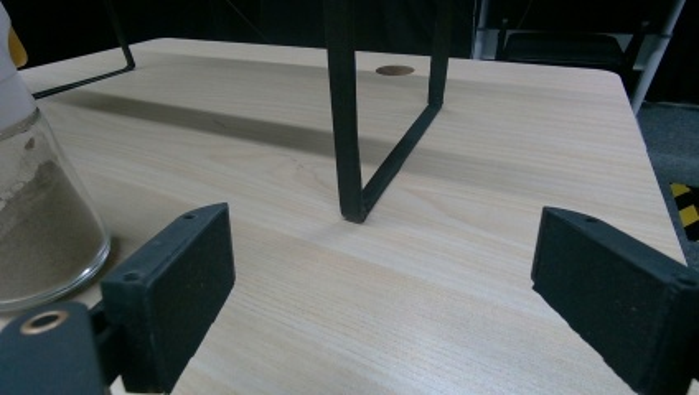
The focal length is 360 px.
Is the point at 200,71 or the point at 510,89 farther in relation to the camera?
the point at 200,71

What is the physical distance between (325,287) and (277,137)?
0.138m

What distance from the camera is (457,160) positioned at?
198 mm

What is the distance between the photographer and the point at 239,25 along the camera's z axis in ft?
4.392

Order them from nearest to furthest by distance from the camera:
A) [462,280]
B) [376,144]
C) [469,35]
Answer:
[462,280] → [376,144] → [469,35]

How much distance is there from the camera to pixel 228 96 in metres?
0.323

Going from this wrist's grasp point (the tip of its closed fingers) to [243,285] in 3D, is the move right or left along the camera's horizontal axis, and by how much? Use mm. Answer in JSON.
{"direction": "left", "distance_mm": 47}

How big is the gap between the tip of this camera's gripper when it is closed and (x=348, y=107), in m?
0.041

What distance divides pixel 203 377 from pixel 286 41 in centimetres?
152.3

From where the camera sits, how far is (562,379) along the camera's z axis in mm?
95

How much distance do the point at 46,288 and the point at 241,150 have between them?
0.413 ft

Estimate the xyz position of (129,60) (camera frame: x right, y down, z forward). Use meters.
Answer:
(-0.255, -0.160, 0.414)

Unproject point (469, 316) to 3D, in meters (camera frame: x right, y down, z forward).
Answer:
(0.038, 0.038, 0.114)

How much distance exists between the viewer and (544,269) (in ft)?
0.244

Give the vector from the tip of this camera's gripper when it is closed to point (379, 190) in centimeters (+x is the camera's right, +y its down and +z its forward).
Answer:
(0.6, -1.0, 6.3)

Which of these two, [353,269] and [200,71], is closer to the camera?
[353,269]

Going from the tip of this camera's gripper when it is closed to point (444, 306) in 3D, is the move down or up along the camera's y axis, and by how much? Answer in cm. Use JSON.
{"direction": "down", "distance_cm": 3.0}

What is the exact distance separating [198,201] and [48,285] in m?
0.070

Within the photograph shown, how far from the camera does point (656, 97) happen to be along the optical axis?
1385mm

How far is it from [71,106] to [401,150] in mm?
327

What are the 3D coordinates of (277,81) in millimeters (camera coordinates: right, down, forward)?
(-70, -114, 352)

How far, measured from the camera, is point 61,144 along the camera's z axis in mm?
258

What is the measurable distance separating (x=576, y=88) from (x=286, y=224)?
10.28 inches

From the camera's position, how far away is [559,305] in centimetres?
7.0

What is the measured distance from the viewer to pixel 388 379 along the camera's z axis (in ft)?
0.322

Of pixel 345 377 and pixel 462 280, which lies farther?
pixel 462 280

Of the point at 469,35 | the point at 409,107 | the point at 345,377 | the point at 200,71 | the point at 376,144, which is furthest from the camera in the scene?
the point at 469,35
